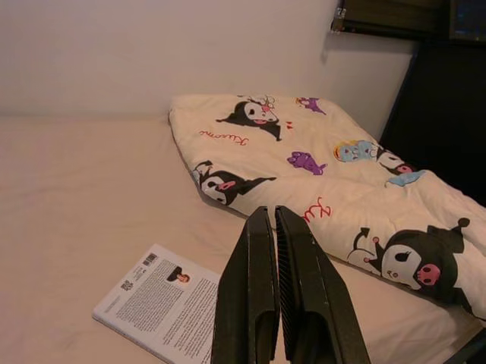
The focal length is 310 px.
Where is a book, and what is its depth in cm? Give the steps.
Pixel: (161, 306)
Endpoints: (144, 348), (195, 264)
Span in pixels = √((195 − 144)² + (348 − 264)²) = 98 px
Physical span ≈ 14.8 cm
Depth = focal length × physical span / span in pixels = 310 × 14.8 / 98 = 46.8 cm
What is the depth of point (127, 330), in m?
0.436
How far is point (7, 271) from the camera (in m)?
0.504
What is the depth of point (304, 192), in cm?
65.0
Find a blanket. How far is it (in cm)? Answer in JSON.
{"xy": [383, 215], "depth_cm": 61.4}
